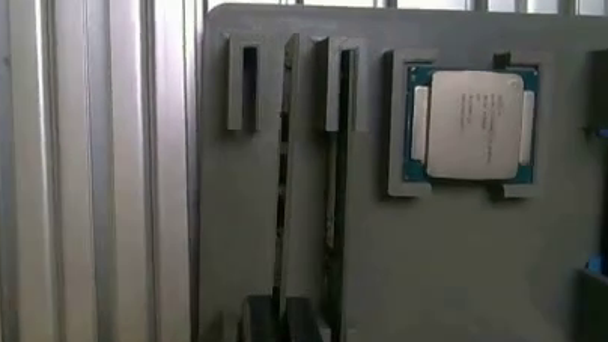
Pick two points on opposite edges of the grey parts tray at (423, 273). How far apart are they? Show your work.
Real size ~ 16.9 cm
Edge pixels: (201, 185), (607, 198)
Size in the image = sqrt((607 - 201)**2 + (198 - 185)**2) = 406 px
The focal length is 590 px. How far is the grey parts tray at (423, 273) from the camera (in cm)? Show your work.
Distance = focal length * real size / size in the image = 590 * 16.9 / 406 = 24.6 cm
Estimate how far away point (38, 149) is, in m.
0.239
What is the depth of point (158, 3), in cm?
23.8
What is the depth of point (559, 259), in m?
0.246
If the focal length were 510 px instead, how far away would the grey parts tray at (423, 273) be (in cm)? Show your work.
Distance = focal length * real size / size in the image = 510 * 16.9 / 406 = 21.2 cm
